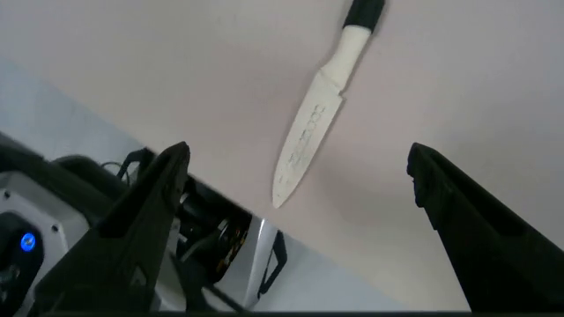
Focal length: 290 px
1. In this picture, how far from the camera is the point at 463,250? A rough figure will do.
8 cm
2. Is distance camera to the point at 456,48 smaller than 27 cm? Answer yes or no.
yes
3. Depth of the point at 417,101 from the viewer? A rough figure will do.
20 cm
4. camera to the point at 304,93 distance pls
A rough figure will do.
21 cm
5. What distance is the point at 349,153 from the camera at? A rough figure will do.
21 cm
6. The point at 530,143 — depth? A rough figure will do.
19 cm
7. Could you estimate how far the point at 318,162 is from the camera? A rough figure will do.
21 cm
